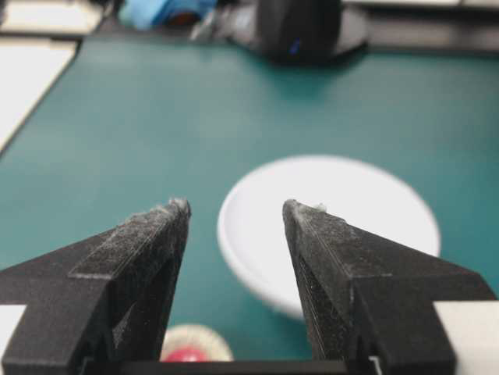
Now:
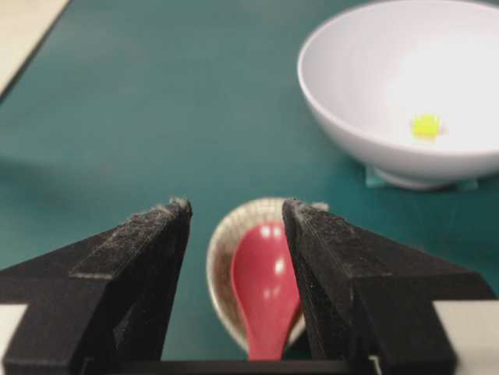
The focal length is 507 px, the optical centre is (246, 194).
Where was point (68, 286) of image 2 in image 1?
on the gripper
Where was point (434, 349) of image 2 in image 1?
on the gripper
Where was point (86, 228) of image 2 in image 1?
hidden
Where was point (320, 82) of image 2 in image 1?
[241, 224]
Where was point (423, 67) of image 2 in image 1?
[328, 209]
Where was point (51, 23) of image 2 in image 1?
[20, 125]
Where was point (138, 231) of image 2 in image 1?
on the gripper
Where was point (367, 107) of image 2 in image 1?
[280, 241]
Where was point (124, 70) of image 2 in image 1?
[81, 180]
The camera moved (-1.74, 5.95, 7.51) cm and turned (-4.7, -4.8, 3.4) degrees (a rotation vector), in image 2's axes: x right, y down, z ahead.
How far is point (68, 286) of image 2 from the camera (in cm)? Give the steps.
Match in image 1: it moves with the camera, so can't triangulate
Depth: about 8.3 cm
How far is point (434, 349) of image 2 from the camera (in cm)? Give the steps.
Match in image 1: it moves with the camera, so can't triangulate
Depth: about 7.0 cm
